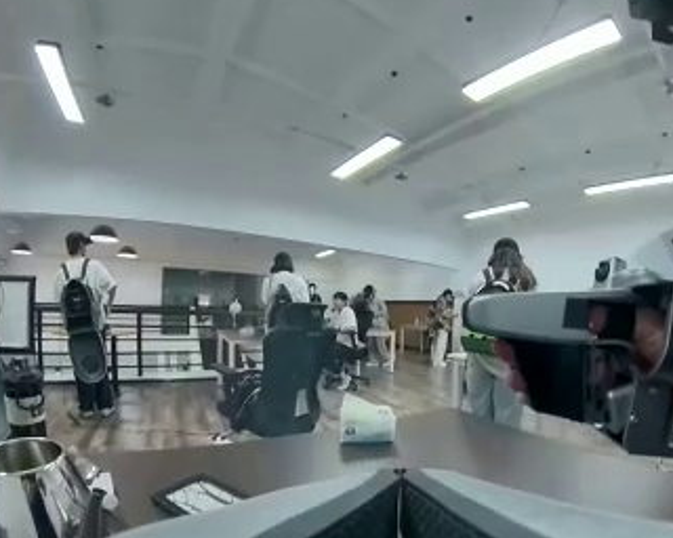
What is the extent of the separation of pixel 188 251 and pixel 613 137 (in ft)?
21.039

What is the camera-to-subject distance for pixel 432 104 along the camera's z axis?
11.257 feet

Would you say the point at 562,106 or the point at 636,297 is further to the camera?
the point at 562,106

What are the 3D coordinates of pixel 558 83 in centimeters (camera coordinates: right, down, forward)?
(206.9, -195.4, 248.3)

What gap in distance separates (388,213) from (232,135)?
112.00 inches

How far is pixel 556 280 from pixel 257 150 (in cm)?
523.8

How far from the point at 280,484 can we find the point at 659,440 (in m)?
0.615

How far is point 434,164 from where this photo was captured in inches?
176.69

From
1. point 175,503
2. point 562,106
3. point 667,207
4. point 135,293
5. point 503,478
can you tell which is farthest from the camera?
point 135,293

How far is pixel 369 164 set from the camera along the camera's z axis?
190.02 inches

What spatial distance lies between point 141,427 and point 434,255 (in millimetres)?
5183

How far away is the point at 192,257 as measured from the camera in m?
5.449

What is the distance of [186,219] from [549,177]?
17.197 feet

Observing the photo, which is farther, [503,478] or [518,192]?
[518,192]

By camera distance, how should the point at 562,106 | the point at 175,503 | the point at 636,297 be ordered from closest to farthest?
the point at 636,297 < the point at 175,503 < the point at 562,106

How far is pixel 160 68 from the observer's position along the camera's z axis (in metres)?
3.228

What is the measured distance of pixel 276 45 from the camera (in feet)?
9.679

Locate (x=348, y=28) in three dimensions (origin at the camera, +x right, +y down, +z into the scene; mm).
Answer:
(17, -2243, 2671)

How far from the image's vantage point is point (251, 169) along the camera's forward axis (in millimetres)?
4898

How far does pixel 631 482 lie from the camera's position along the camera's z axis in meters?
0.410

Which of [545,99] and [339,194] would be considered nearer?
[545,99]

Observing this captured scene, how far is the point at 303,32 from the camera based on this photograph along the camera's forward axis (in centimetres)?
278.1

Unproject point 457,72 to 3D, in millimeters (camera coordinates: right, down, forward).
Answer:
(1138, -2062, 2887)
